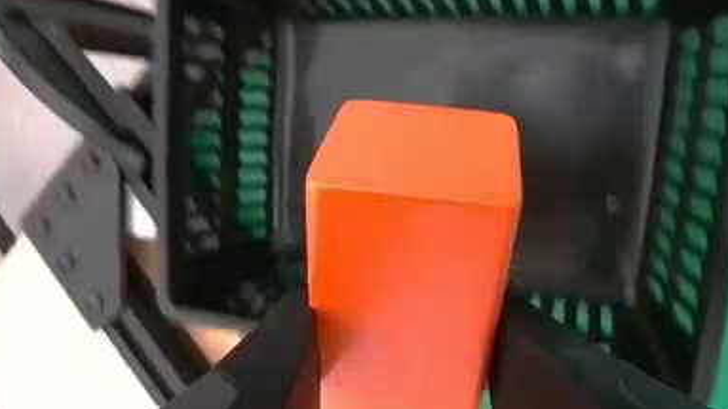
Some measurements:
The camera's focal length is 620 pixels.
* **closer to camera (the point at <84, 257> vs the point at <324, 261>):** The point at <324, 261>
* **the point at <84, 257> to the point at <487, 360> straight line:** 194 mm
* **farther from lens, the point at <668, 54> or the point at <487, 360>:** The point at <668, 54>
